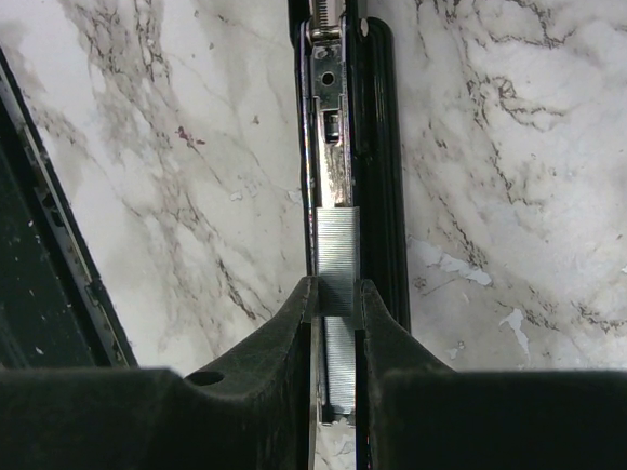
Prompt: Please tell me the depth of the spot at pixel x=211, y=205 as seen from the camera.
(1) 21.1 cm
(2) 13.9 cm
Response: 1

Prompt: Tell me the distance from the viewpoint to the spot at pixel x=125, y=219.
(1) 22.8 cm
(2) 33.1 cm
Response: 1

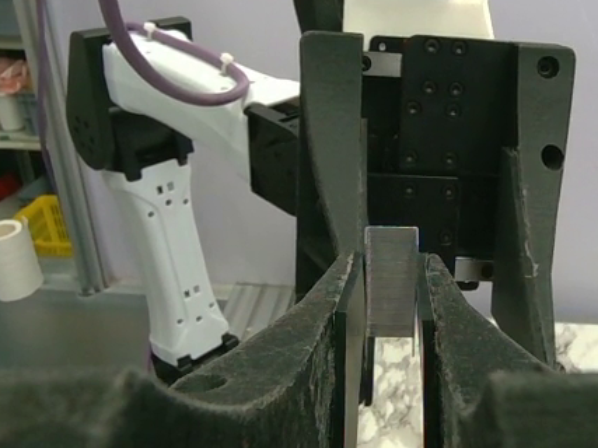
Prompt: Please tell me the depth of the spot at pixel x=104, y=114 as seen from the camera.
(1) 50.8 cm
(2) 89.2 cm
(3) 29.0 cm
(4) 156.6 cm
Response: 1

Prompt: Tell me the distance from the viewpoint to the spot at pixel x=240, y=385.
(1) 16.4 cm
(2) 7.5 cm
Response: 2

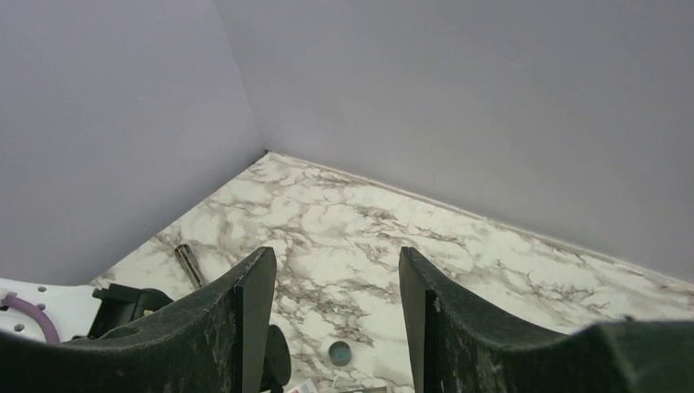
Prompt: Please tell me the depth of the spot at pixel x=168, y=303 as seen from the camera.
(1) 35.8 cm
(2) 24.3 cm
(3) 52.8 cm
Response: 1

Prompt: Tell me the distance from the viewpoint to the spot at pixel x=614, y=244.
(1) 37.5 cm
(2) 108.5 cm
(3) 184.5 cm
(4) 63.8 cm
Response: 4

